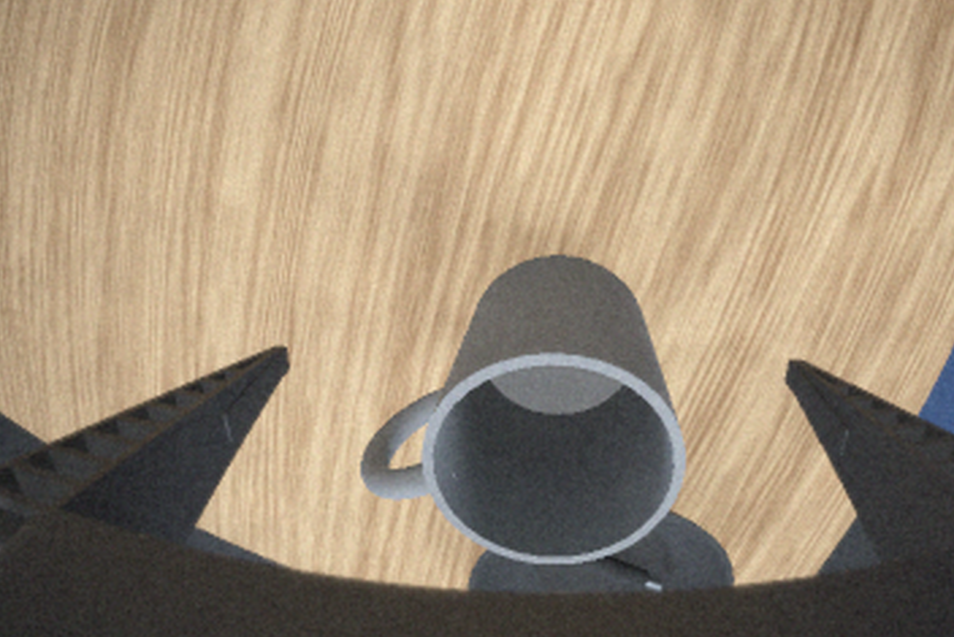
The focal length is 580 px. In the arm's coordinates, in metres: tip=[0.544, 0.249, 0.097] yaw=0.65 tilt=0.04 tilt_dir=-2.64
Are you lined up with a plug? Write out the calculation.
Plug: at (621, 573)
Where the gripper would land: (550, 245)
Offset right in the image ≈ 0.038 m
Offset up in the image ≈ -0.152 m
Image right, in the arm's axes = (cos(yaw), sin(yaw)) = (cos(0.65), sin(0.65)) = (0.796, 0.605)
Image up, in the arm's axes = (-sin(yaw), cos(yaw)) = (-0.605, 0.796)
Move = offset right · image right + offset up · image up = 0.038 · (0.796, 0.605) + (-0.152) · (-0.605, 0.796) = (0.122, -0.098) m
Target = tip + move = (0.544, 0.249) + (0.122, -0.098) = (0.666, 0.151) m
Length of the move = √(0.122² + (-0.098)²) = 0.156 m
Lined up (within 0.02 m)? 0.156 ≥ 0.02, so no
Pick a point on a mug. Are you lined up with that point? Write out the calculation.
Mug: at (546, 426)
Where the gripper would land: (550, 245)
Offset right in the image ≈ 0.000 m
Offset up in the image ≈ -0.069 m
Image right, in the arm's axes = (cos(yaw), sin(yaw)) = (cos(0.65), sin(0.65)) = (0.796, 0.605)
Image up, in the arm's axes = (-sin(yaw), cos(yaw)) = (-0.605, 0.796)
Move = offset right · image right + offset up · image up = 0.000 · (0.796, 0.605) + (-0.069) · (-0.605, 0.796) = (0.042, -0.055) m
Target = tip + move = (0.544, 0.249) + (0.042, -0.055) = (0.586, 0.194) m
Length of the move = √(0.042² + (-0.055)²) = 0.069 m
Lined up (within 0.02 m)? 0.069 ≥ 0.02, so no
